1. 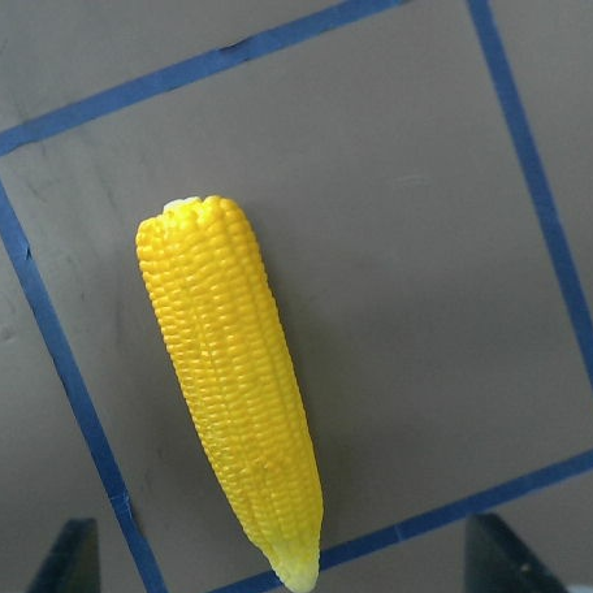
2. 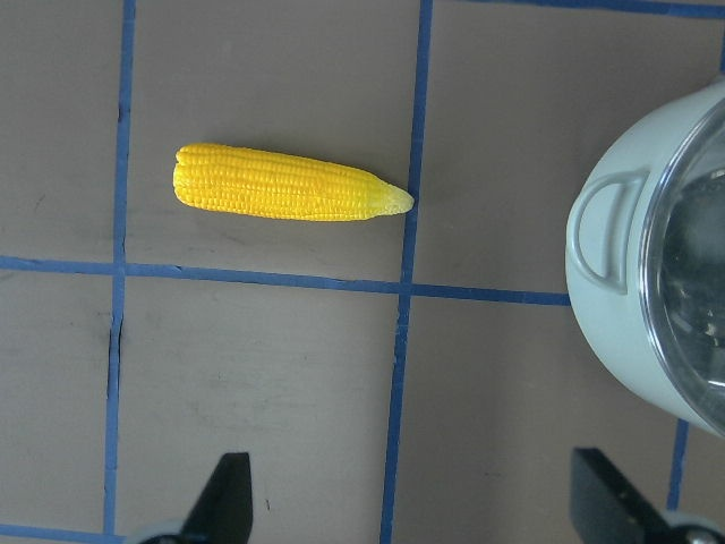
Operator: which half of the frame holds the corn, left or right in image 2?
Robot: left
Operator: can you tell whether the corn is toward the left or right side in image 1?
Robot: left
